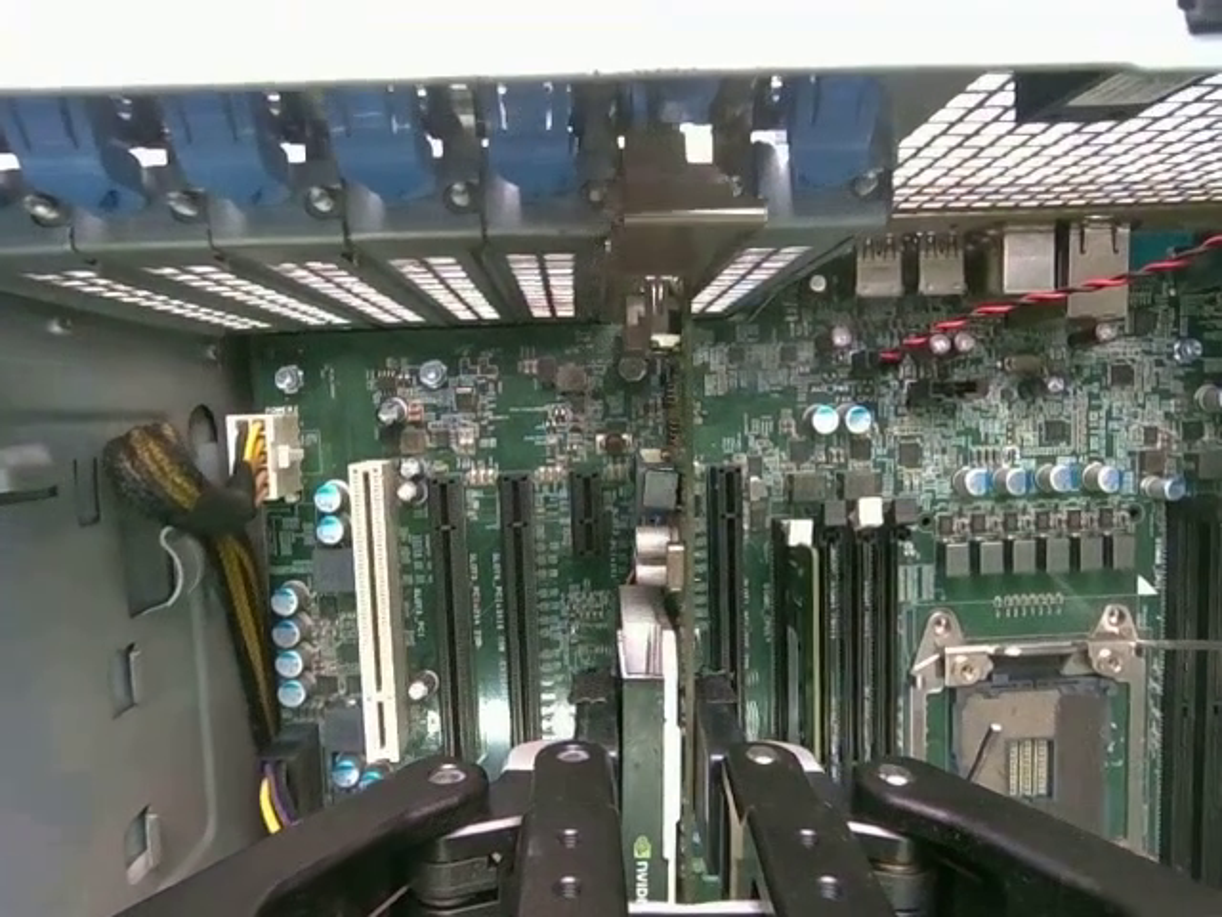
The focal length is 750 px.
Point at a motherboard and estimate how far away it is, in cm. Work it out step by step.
Position in the image: (930, 497)
Opposite edges: (266, 523), (1181, 563)
Size in pixels = sqrt((1181 - 266)^2 + (563 - 523)^2) = 916 px
Real size: about 27.8 cm
Distance = focal length * real size / size in pixels = 750 * 27.8 / 916 = 22.8 cm
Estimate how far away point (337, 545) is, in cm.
21.8
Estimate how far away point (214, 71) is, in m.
0.070
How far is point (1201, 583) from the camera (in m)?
0.230
